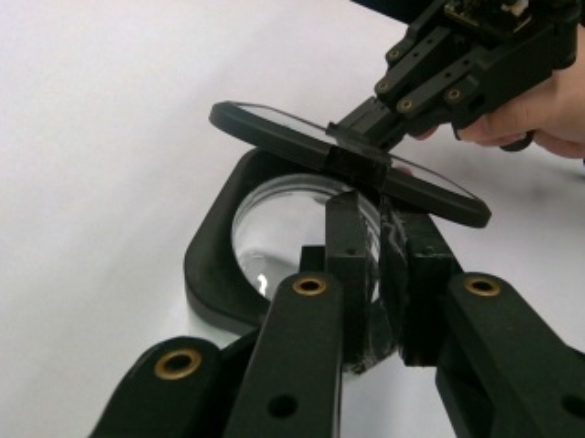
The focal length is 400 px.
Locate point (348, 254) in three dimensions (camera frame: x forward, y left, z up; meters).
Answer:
(0.081, -0.012, -0.007)

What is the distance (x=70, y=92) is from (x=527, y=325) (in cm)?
28.8

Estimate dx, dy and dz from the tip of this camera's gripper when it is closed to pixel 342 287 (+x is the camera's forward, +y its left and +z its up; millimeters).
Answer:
(-36, 11, -11)

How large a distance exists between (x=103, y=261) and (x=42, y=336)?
40 millimetres

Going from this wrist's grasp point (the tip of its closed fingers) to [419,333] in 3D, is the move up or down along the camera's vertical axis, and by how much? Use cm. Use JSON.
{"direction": "down", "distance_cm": 2.2}

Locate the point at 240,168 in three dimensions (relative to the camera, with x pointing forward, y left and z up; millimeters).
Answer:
(144, 18, 18)

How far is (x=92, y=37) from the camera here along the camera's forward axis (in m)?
0.300

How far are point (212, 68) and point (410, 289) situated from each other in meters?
0.274

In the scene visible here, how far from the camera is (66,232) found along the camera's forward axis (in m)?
0.209

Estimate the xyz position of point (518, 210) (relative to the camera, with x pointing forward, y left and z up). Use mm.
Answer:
(282, -169, 6)

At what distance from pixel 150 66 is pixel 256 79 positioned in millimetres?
75

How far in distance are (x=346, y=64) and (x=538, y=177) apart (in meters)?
0.189

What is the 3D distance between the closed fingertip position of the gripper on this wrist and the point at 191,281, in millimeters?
53

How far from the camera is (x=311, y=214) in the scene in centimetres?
14.7

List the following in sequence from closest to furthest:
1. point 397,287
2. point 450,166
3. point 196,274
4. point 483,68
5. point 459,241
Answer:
point 397,287 → point 196,274 → point 483,68 → point 459,241 → point 450,166

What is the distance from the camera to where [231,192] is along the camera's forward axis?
137 mm

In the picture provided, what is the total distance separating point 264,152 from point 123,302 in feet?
0.343

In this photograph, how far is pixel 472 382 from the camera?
6.9 centimetres

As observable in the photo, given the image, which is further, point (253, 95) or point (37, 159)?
point (253, 95)

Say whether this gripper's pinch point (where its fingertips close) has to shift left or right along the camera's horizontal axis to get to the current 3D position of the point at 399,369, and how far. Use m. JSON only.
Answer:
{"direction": "right", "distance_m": 0.034}

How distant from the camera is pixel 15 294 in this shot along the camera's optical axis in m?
0.187

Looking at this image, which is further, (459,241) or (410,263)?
(459,241)

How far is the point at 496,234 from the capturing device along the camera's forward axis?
264 mm

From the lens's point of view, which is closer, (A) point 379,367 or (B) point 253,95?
(A) point 379,367

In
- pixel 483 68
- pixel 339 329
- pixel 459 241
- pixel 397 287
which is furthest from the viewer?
pixel 459 241

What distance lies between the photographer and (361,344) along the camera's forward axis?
3.11 inches

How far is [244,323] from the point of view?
0.101m
